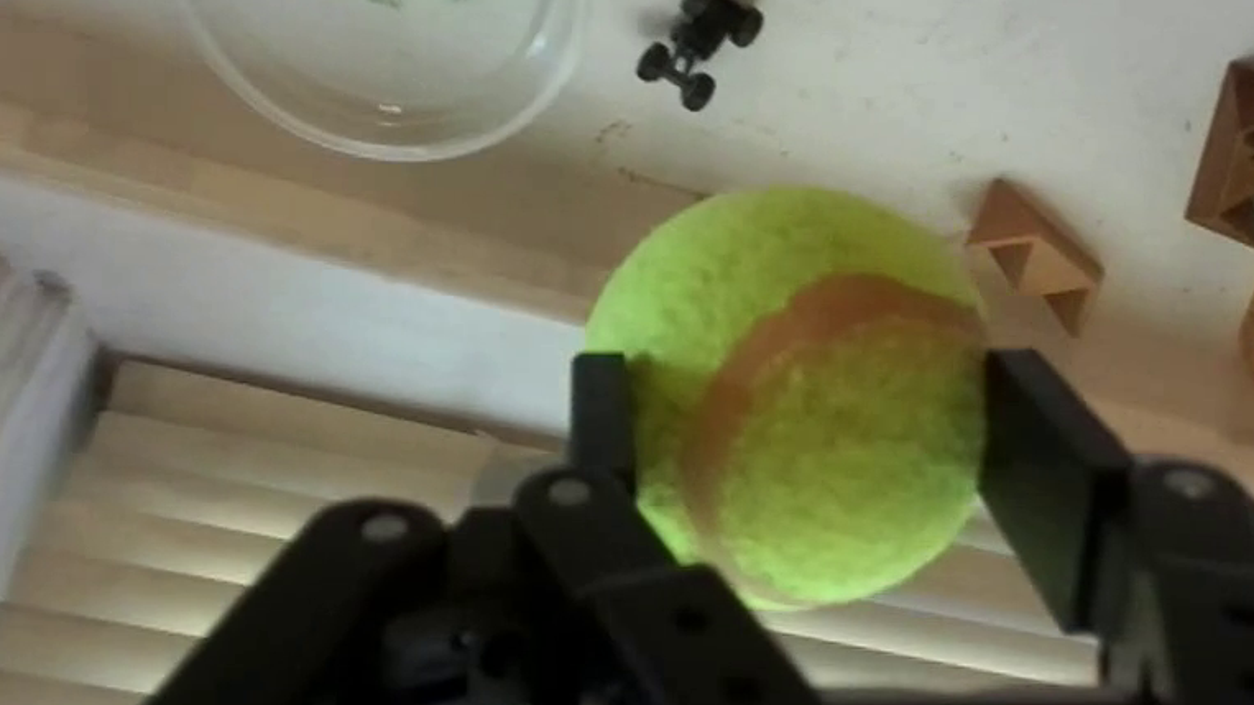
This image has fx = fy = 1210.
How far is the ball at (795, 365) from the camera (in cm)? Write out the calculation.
Physical size ~ 5.8 cm
Opposite edges: (738, 192), (871, 593)
Size in the image = sqrt((871 - 738)**2 + (593 - 192)**2) = 422 px
Depth = focal length * physical size / size in the image = 1210 * 5.8 / 422 = 16.6 cm
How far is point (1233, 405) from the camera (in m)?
0.489
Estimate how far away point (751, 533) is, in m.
0.156
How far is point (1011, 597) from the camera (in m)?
0.460
